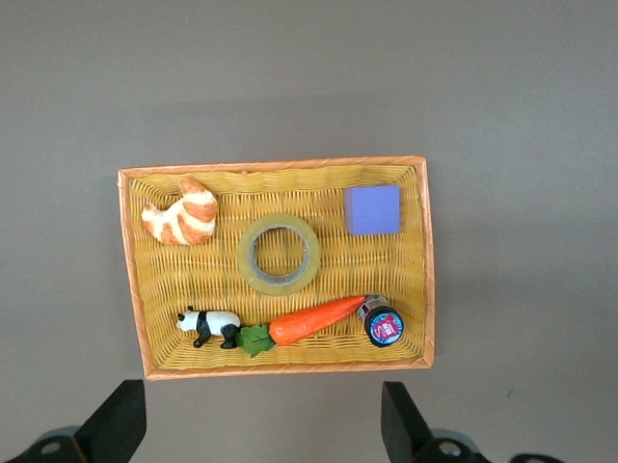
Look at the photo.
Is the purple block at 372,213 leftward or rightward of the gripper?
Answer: Right!
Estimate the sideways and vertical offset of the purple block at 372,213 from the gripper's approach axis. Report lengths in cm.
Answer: The gripper should go 11.6 centimeters to the right and 8.3 centimeters up.
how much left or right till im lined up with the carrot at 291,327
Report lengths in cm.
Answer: It's 1.3 centimeters to the right.
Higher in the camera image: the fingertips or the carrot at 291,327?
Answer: In the camera image, the carrot at 291,327 appears higher than the fingertips.
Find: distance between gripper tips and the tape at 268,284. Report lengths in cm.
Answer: 37.8 centimeters away.
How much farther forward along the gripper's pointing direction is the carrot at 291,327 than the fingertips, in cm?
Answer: That'd be 39.5 centimeters.
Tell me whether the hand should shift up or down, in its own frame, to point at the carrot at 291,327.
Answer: In the gripper frame, the vertical direction toward the carrot at 291,327 is down.
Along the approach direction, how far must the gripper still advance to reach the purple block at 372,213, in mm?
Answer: Looks like 359 millimeters.
